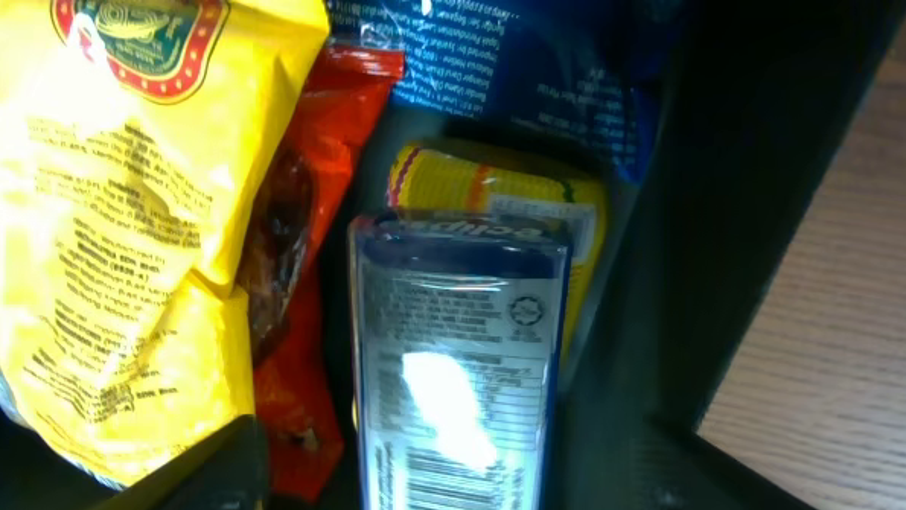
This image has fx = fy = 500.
Query: To bring the yellow snack packet at column 131, row 93 to the middle of the view, should the image content be dragged left or right?
1) left
2) right
Result: 2)
Query: Suppose the blue packet at column 541, row 66 is to be moved into the yellow snack packet at column 131, row 93's column of the photo. Is the needed shift toward the left?
1) no
2) yes
Result: 2)
